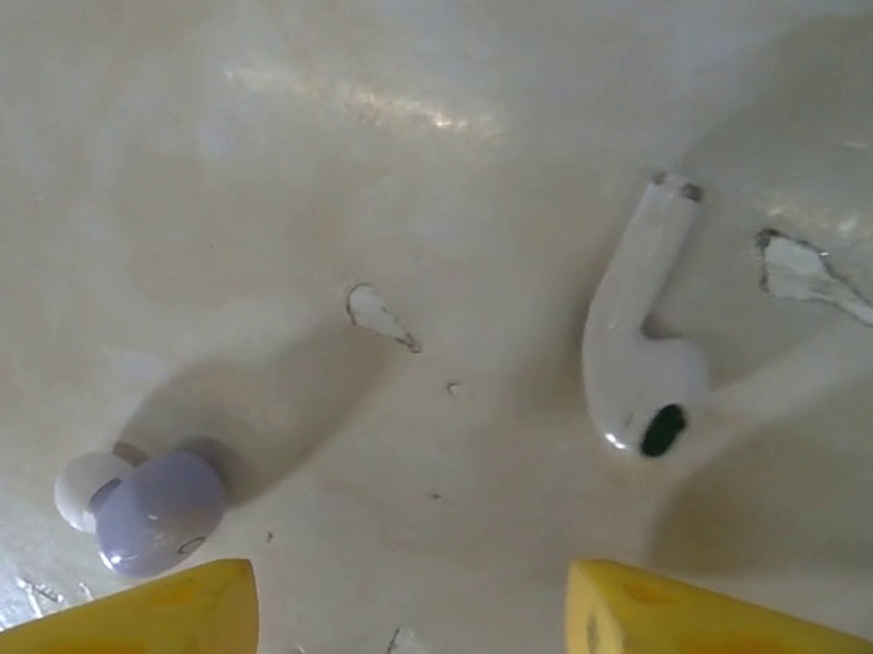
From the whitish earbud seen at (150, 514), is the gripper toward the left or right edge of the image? right
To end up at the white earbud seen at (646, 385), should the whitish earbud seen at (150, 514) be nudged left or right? right
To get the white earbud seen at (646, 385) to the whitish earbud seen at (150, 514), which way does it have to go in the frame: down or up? down
